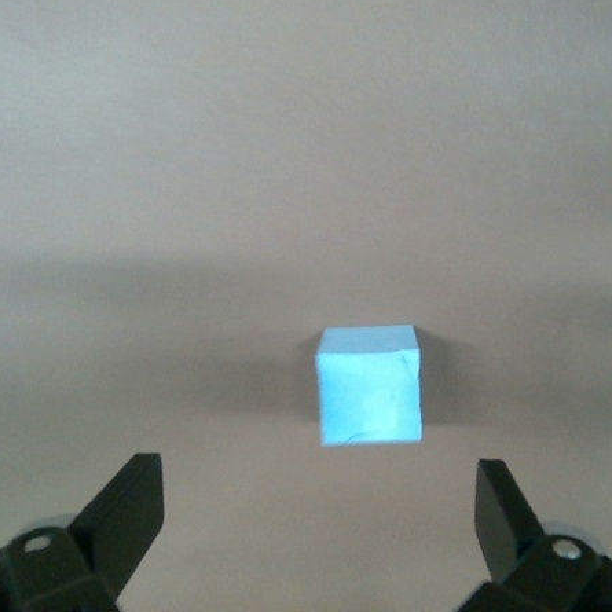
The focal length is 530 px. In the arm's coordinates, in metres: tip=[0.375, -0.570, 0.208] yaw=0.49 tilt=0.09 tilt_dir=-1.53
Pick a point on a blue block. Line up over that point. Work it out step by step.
Blue block: at (369, 385)
Spot straight below the gripper: (345, 353)
Error right in the image: about 0.013 m
Error up in the image: about -0.017 m
Image right, in the arm's axes = (cos(yaw), sin(yaw)) = (cos(0.49), sin(0.49)) = (0.882, 0.471)
Image up, in the arm's axes = (-sin(yaw), cos(yaw)) = (-0.471, 0.882)
Move = error right * image right + error up * image up = 0.013 * (0.882, 0.471) + (-0.017) * (-0.471, 0.882) = (0.019, -0.009) m
Target = tip + move = (0.375, -0.570) + (0.019, -0.009) = (0.394, -0.579) m
Length of the move = sqrt(0.019^2 + (-0.009)^2) = 0.021 m
Lined up before the move (within 0.02 m)? 0.021 >= 0.02, so no
